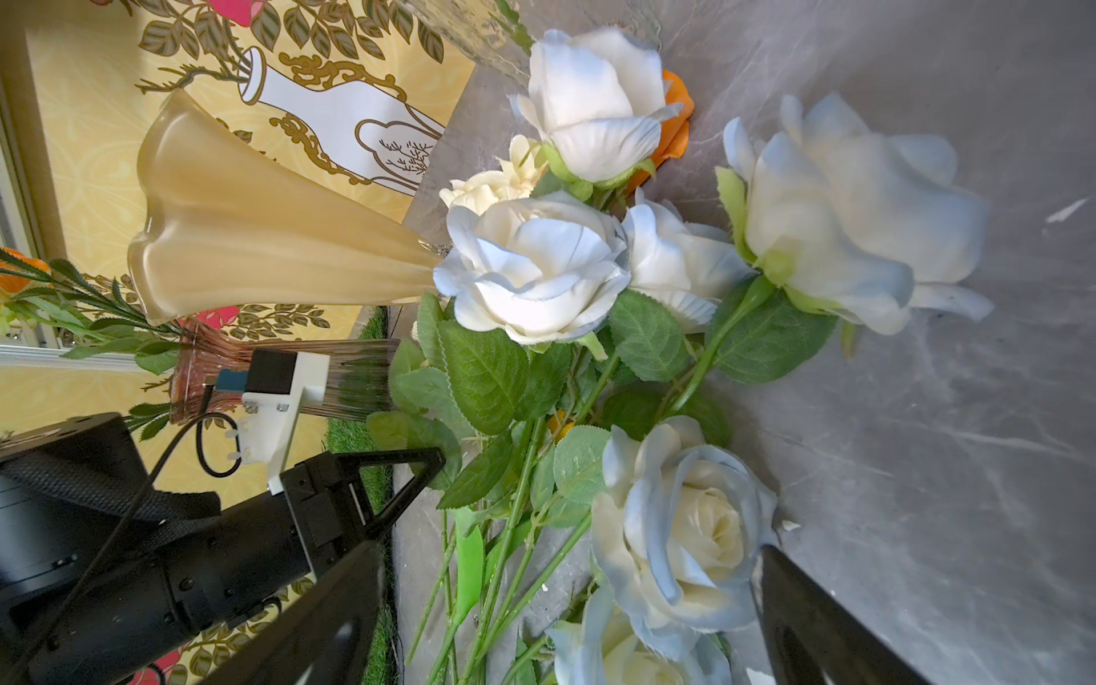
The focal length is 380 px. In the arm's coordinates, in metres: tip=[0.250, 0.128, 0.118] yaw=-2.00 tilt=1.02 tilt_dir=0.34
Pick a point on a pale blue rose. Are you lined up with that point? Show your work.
Pale blue rose: at (682, 534)
Spot straight below the gripper: (728, 514)
Gap right in the picture ~ -0.010 m
Gap up in the picture ~ -0.005 m
Picture right, in the arm's axes = (cos(yaw), sin(yaw)) = (cos(-2.00), sin(-2.00)) = (-0.416, -0.909)
Picture up, in the arm's axes = (-sin(yaw), cos(yaw)) = (0.909, -0.416)
Move = gap right * picture right + gap up * picture up = -0.010 * (-0.416, -0.909) + (-0.005) * (0.909, -0.416) = (0.000, 0.011) m
Goal = tip + move = (0.250, 0.128) + (0.000, 0.011) = (0.250, 0.139) m
Length of the move = sqrt(0.000**2 + 0.011**2) = 0.011 m
Lined up (within 0.02 m)? 0.011 < 0.02, so yes
